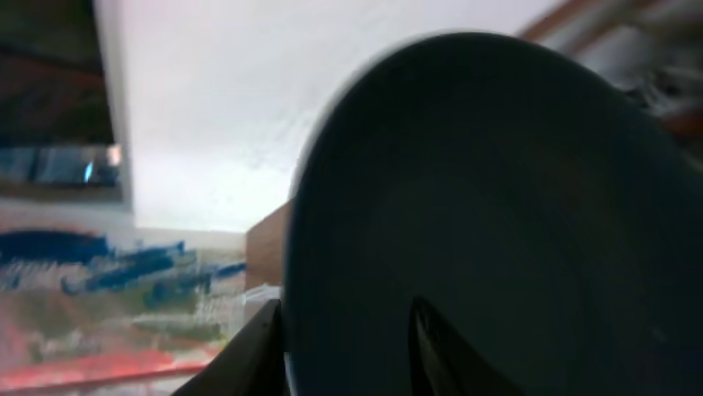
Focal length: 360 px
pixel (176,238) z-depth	116.5 cm
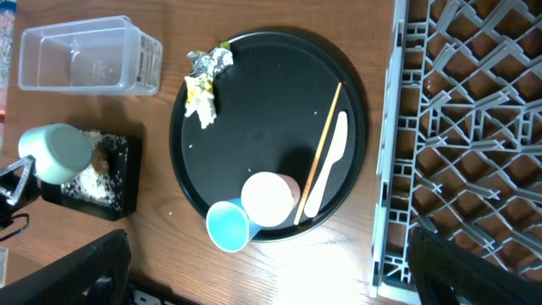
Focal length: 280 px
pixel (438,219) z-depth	38.4 cm
